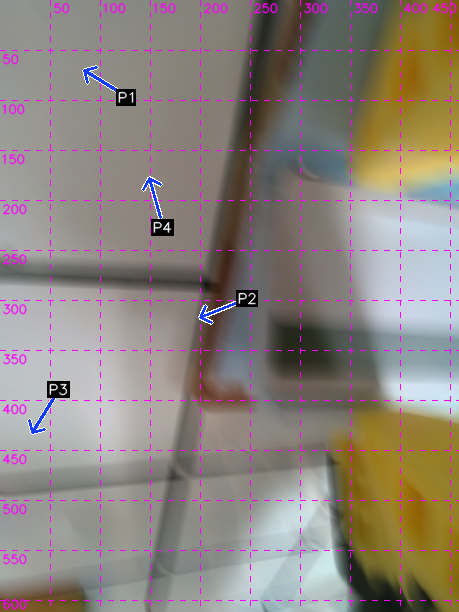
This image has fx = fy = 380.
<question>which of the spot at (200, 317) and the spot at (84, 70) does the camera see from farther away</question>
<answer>the spot at (200, 317)</answer>
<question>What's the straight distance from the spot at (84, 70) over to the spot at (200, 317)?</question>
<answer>roughly 72 millimetres</answer>
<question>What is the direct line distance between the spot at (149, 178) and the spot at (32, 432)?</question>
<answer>roughly 102 millimetres</answer>
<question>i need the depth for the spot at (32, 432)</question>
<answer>roughly 135 millimetres</answer>
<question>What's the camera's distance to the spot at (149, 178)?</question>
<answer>roughly 93 millimetres</answer>
